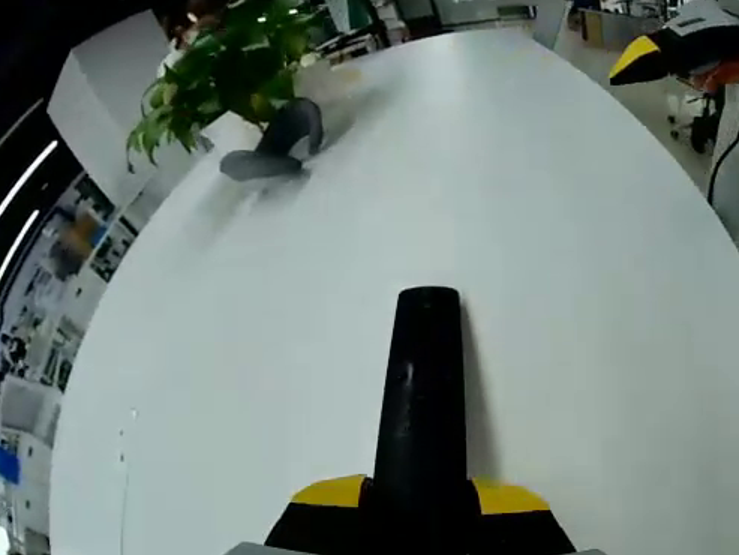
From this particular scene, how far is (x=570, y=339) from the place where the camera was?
148 millimetres

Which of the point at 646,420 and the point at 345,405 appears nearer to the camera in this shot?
the point at 646,420

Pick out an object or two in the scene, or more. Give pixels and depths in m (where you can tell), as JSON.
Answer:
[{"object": "black remote control", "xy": [418, 422], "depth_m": 0.112}, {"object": "potted plant", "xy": [227, 62]}, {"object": "white counter", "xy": [601, 324], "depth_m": 0.144}]

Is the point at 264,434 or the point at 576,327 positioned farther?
the point at 264,434

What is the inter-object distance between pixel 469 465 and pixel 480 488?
0.058 metres

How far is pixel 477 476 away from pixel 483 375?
5.5 cm

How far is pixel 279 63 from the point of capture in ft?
1.260

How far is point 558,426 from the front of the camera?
123mm

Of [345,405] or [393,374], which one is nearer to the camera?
[393,374]

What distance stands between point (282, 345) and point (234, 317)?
8.1 centimetres

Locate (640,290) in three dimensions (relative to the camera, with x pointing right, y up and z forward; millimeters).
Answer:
(167, -2, 144)

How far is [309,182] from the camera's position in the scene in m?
0.391

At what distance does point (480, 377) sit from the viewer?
0.158 metres

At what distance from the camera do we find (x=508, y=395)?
0.477ft

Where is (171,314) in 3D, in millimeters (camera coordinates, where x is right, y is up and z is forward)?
(-258, -37, 350)

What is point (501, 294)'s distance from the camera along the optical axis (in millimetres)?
185

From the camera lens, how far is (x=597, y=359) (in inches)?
5.28

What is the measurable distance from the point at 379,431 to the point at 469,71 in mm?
636
